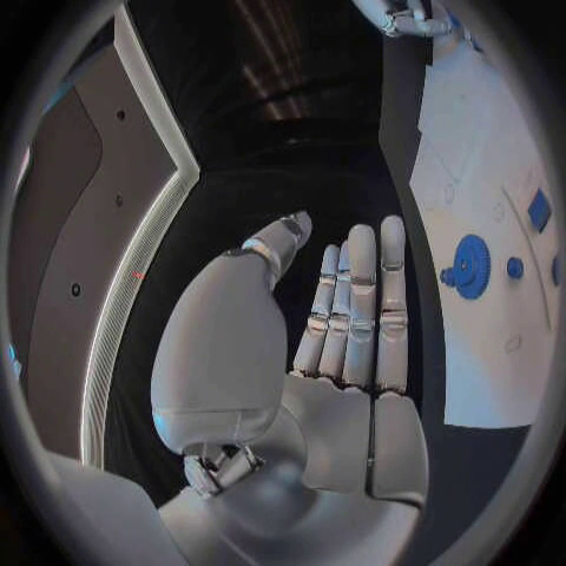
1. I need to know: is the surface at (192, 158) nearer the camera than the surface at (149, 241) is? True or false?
False
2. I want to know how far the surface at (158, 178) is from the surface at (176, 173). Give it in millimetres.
In the real scene, the surface at (158, 178) and the surface at (176, 173) are separated by 180 millimetres, point to point.
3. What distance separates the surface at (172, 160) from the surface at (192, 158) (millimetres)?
A straight line from the surface at (172, 160) to the surface at (192, 158) would be 196 millimetres long.
